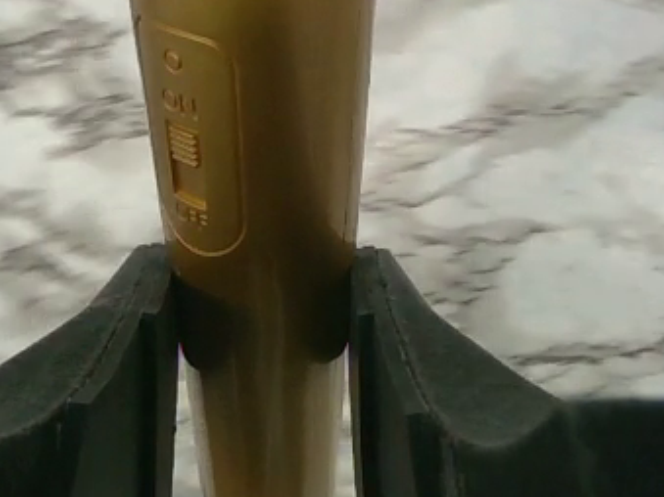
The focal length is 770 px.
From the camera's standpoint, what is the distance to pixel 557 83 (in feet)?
0.958

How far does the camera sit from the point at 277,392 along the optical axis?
5.36 inches

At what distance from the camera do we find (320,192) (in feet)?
0.366

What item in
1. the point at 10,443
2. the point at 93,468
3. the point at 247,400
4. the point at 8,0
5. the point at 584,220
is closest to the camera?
the point at 10,443

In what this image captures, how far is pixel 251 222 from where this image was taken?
0.111 m

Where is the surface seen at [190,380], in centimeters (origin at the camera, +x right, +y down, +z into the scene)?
(-2.6, 2.4, 14.3)

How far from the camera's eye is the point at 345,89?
10.3cm

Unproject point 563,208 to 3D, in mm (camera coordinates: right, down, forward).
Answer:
(88, -16, 295)

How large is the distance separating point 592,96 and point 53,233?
0.241m

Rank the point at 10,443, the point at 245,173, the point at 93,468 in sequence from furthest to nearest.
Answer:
the point at 245,173, the point at 93,468, the point at 10,443

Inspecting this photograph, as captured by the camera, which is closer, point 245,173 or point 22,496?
point 22,496

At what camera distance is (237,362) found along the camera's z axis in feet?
0.430

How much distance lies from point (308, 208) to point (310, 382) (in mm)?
39

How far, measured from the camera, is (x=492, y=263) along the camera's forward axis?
30.3cm

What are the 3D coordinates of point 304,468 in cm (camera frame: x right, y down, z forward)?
(-0.5, 4.3, 15.5)

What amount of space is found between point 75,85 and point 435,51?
0.540 feet

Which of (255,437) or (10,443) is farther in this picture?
(255,437)

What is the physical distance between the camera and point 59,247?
0.351 metres

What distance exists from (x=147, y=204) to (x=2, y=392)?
0.865 feet

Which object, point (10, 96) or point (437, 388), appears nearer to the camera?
point (437, 388)

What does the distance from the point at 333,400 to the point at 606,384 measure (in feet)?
0.594

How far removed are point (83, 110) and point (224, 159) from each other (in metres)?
0.265

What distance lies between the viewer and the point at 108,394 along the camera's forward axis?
0.087 metres
